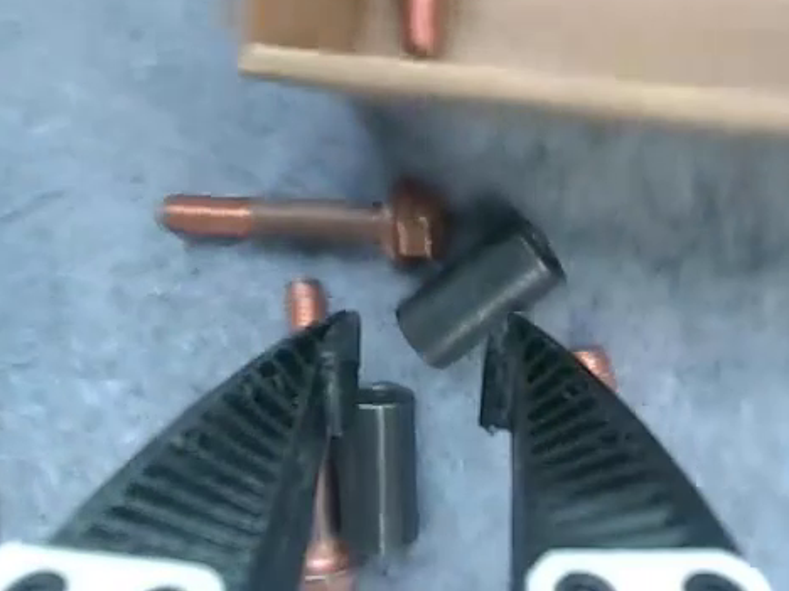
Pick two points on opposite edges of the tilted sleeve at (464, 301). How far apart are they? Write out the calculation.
Physical span ≈ 3.7 cm
Endpoints: (410, 341), (548, 242)
Apparent span = √((548 - 410)² + (341 - 242)²) = 170 px
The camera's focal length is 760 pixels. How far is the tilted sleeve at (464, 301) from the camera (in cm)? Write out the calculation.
Distance = focal length × physical span / apparent span = 760 × 3.7 / 170 = 16.5 cm
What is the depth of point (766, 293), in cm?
15.6
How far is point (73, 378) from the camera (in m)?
0.211
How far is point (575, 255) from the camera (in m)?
0.168
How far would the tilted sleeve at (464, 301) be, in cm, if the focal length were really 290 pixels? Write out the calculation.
Distance = focal length × physical span / apparent span = 290 × 3.7 / 170 = 6.3 cm
